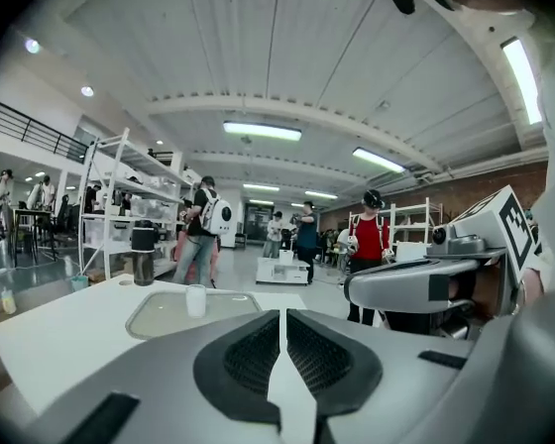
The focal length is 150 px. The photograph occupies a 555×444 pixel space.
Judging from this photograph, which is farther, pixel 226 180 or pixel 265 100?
pixel 226 180

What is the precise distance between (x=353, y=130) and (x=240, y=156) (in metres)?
2.857

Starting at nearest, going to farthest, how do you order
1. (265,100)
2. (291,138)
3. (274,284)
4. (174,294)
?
(174,294), (265,100), (291,138), (274,284)

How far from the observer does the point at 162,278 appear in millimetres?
2164

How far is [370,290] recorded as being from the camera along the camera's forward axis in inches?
3.67

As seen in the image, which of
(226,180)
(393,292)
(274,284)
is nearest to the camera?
(393,292)

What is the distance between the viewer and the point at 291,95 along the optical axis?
1.832m

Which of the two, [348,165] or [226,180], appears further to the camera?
[226,180]

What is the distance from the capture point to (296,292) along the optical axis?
245.3 cm

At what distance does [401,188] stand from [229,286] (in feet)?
16.571

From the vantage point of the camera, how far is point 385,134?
6.954ft

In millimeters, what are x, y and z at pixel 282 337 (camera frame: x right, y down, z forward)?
(12, 289, 314)

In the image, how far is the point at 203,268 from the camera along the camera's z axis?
179.1 centimetres

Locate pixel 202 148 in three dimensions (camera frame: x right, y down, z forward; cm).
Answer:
(-193.7, -193.9, 352.9)

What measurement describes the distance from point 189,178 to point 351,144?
352.2 centimetres

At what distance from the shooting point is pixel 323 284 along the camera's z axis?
115.28 inches

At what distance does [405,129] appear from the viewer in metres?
1.871

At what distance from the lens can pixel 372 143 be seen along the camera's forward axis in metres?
2.530

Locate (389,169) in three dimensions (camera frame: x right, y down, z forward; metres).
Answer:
(2.878, -1.401, 3.251)

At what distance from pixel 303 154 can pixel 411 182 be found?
2.909 m

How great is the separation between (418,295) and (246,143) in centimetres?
297.3

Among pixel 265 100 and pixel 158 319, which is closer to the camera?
pixel 158 319

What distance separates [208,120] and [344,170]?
360.9cm
